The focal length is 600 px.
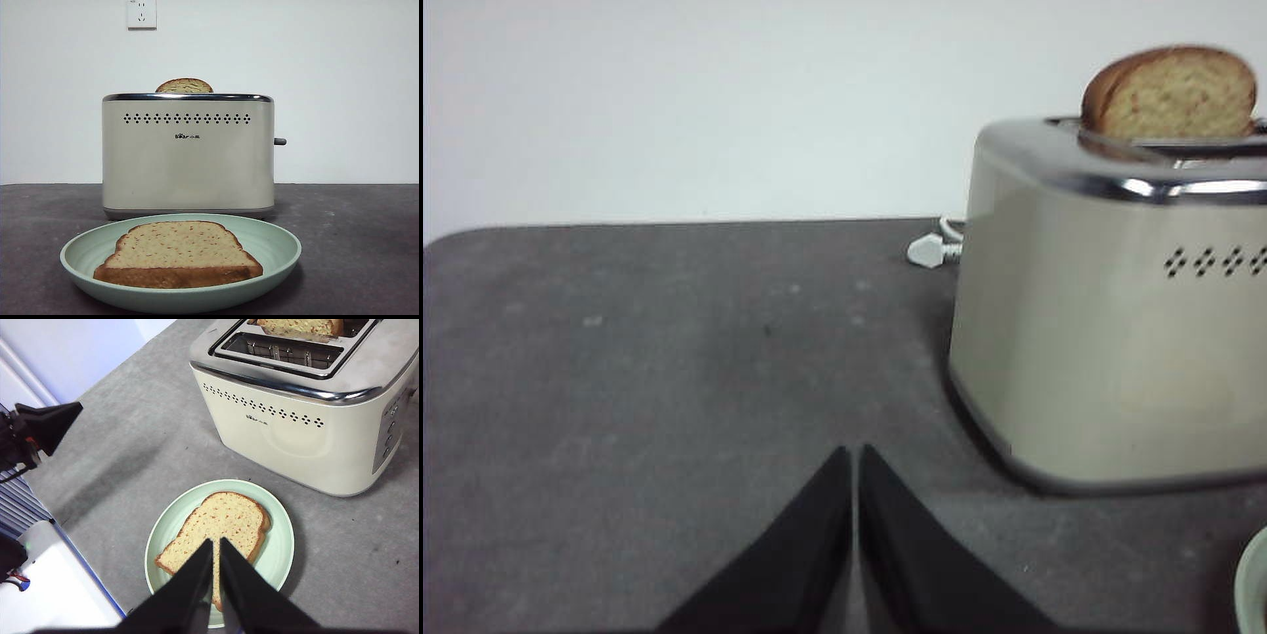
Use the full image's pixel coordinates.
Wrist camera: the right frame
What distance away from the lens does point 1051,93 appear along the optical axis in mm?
734

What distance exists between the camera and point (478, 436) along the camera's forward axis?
374 mm

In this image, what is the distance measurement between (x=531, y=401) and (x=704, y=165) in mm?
383

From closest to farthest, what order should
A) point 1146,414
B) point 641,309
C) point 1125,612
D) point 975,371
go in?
point 1125,612 → point 1146,414 → point 975,371 → point 641,309

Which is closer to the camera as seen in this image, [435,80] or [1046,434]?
[1046,434]

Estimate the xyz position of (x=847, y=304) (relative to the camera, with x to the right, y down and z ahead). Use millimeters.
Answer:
(2, -11, 547)

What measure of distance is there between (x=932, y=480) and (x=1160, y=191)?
7.63 inches

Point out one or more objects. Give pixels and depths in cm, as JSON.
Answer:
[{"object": "table", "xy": [660, 357], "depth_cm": 45.9}, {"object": "toaster", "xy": [1111, 303], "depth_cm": 26.5}]

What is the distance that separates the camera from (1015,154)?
29.1cm

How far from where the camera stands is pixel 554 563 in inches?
11.45

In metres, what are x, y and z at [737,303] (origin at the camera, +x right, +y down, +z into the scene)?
(-0.097, -0.013, 0.544)

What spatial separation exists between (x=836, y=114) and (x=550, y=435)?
0.482 meters

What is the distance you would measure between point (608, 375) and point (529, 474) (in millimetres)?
102

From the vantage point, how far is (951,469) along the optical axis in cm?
35.3

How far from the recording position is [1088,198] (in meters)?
0.251

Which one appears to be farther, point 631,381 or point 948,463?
point 631,381

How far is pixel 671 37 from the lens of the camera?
64.2 centimetres

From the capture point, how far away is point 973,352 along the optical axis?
1.185 feet
